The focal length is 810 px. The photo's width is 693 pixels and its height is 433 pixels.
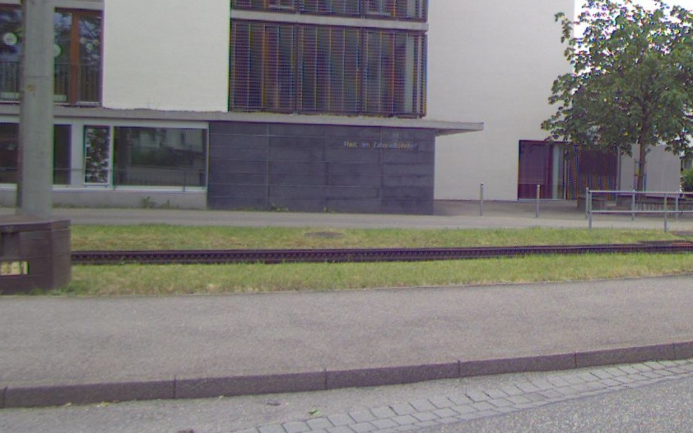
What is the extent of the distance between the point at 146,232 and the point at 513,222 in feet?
24.3

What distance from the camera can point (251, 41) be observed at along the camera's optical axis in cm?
2238

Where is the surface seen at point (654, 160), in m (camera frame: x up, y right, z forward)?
(2.21, 13.01, 32.78)

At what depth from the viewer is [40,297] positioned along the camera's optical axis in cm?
803

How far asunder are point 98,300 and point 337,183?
45.3 feet

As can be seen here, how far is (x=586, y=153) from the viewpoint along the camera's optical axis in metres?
32.6

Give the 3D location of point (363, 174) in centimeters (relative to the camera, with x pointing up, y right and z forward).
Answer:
(107, 47, 2152)

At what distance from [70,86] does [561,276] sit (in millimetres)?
16310

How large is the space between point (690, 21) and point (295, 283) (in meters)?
21.6

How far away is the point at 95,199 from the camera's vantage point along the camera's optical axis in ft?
67.8

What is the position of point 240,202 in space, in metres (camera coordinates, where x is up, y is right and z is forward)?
(0.36, -2.61, 21.18)

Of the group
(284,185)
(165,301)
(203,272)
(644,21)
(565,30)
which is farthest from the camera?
(565,30)

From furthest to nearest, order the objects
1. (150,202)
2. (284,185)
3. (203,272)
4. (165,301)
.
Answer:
1. (284,185)
2. (150,202)
3. (203,272)
4. (165,301)

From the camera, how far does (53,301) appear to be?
25.5 ft

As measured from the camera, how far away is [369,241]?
592 inches

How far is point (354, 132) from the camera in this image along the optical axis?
70.1ft

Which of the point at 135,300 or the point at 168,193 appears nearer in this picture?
the point at 135,300

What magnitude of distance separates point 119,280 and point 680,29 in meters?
22.2

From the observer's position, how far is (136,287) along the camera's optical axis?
860 centimetres

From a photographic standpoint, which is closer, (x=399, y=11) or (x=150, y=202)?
(x=150, y=202)

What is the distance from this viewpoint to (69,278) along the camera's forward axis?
8917 mm

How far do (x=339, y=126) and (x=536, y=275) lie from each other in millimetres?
12233

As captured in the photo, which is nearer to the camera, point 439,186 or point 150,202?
point 150,202
